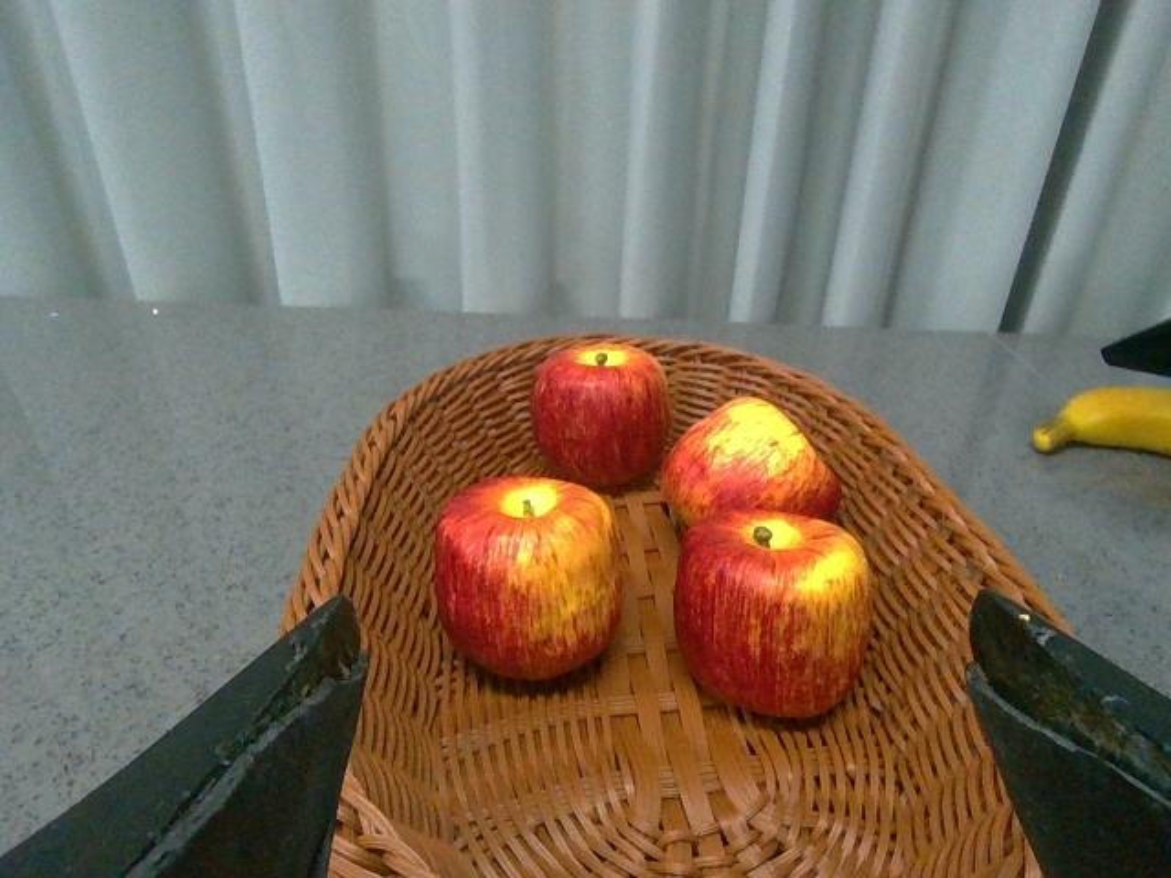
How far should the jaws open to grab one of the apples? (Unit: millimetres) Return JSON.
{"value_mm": 63}

